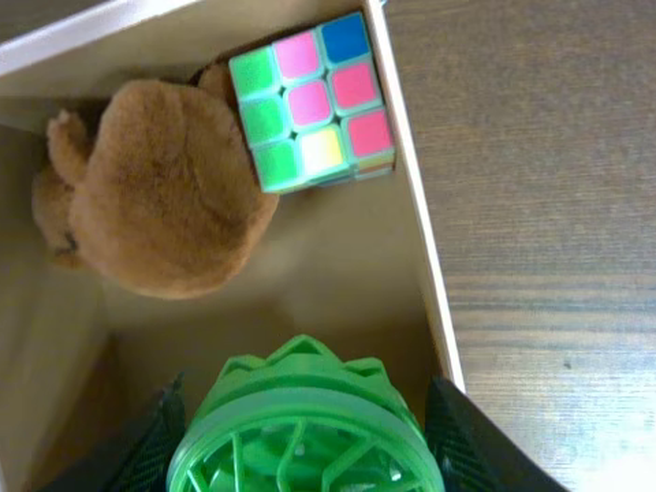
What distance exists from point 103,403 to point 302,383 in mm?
204

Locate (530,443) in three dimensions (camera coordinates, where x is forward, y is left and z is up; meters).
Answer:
(0.231, -0.101, -0.099)

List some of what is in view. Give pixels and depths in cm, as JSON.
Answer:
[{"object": "cube", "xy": [312, 100], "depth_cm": 17.7}]

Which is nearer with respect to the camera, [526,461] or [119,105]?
[526,461]

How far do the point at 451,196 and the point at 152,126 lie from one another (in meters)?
0.147

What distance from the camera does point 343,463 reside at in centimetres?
7.9

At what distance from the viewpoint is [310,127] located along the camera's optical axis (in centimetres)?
17.8

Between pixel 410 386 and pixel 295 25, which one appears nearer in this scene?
pixel 295 25

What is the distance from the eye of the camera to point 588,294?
224 mm

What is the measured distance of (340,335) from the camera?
0.240 meters

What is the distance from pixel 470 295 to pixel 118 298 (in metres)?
0.198

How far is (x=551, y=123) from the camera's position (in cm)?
22.1

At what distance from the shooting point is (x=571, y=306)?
0.737 feet

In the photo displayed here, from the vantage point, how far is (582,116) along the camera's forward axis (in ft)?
0.720

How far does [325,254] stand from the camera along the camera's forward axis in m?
0.238

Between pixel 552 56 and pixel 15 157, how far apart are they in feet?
0.864

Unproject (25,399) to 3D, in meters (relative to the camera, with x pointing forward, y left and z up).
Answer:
(0.187, 0.136, -0.069)
